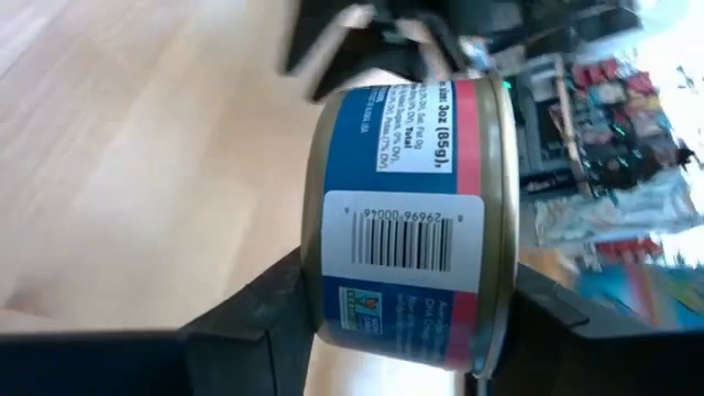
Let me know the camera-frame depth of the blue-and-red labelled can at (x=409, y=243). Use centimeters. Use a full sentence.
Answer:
The blue-and-red labelled can at (x=409, y=243) is at a depth of 7.4 centimeters.
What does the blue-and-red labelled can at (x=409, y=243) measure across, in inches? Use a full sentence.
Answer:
The estimated width of the blue-and-red labelled can at (x=409, y=243) is 1.8 inches.
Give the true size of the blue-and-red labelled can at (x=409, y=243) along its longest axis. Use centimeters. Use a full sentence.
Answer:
Along its longest axis, the blue-and-red labelled can at (x=409, y=243) measures 6.7 centimeters.
